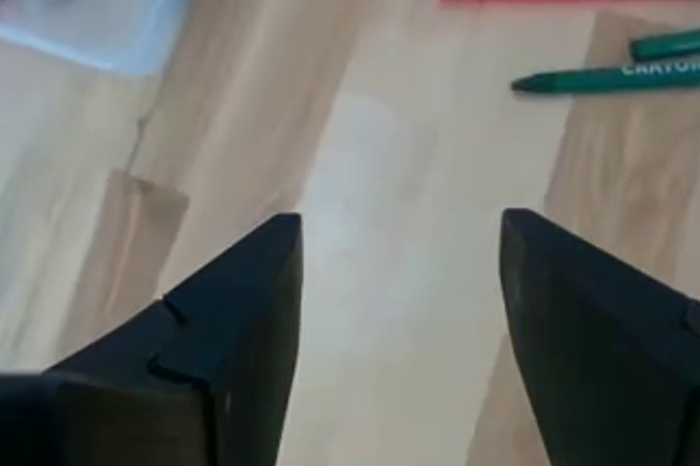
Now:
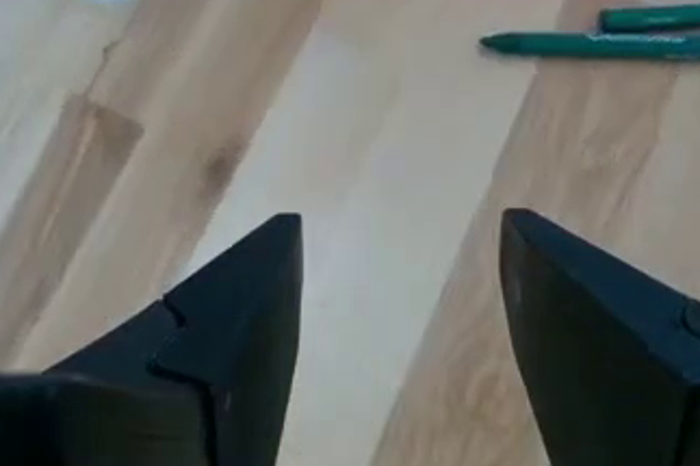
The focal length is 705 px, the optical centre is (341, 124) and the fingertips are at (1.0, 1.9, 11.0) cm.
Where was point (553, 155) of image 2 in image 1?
[598, 192]
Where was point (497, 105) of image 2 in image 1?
[536, 146]
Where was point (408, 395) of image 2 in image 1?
[480, 445]
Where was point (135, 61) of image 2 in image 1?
[171, 132]
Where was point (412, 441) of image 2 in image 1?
out of view
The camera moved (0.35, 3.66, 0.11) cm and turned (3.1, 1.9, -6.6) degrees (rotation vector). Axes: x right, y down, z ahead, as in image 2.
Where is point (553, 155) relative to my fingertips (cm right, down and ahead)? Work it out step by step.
In image 1: (598, 192)
Lens distortion: small
Corrected for the turn = (598, 192) rotated by (-3.1, -1.9, 6.6) degrees = (562, 257)
Shift in y = 257 − 155 = 102 px
Pixels from centre = 257 − 124 = 133 px
Depth = (focal length × move down − pixels from centre × move ahead) ÷ shift = (705 × 3.66 − 133 × 0.11) ÷ 102 = (2580.3 − 14.63) ÷ 102 = 2565.67 ÷ 102 = 25.2 cm
Right of the camera = (x − centre x) × depth ÷ focal length = (553 − 341) × 25.2 ÷ 705 = 7.6 cm
Down from the camera = (y − centre y) × depth ÷ focal length = (155 − 124) × 25.2 ÷ 705 = 1.1 cm
From the fingertips = (right, down, depth) − fingertips = (7.6, 1.1, 25.2) − (1.0, 1.9, 11.0) = (6.6, -0.8, 14.2) cm
Is that point where the fingertips would close? no
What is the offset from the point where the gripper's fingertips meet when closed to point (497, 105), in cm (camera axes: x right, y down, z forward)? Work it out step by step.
In image 1: (536, 146)
Lens distortion: small
Corrected for the turn = (536, 146) rotated by (-3.1, -1.9, 6.6) degrees = (506, 205)
Shift in y = 205 − 105 = 100 px
Pixels from centre = 205 − 124 = 81 px
Depth = (focal length × move down − pixels from centre × move ahead) ÷ shift = (705 × 3.66 − 81 × 0.11) ÷ 100 = (2580.3 − 8.91) ÷ 100 = 2571.39 ÷ 100 = 25.7 cm
Right of the camera = (x − centre x) × depth ÷ focal length = (497 − 341) × 25.7 ÷ 705 = 5.7 cm
Down from the camera = (y − centre y) × depth ÷ focal length = (105 − 124) × 25.7 ÷ 705 = -0.7 cm
From the fingertips = (right, down, depth) − fingertips = (5.7, -0.7, 25.7) − (1.0, 1.9, 11.0) = (4.7, -2.6, 14.7) cm
Is that point where the fingertips would close? no
